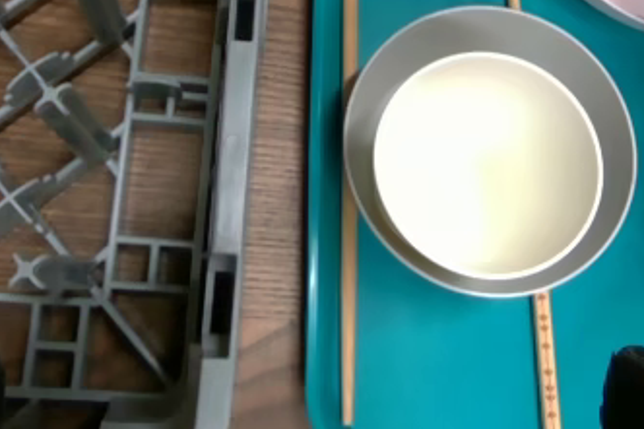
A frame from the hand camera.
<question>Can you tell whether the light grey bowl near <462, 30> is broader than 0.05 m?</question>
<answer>Yes</answer>
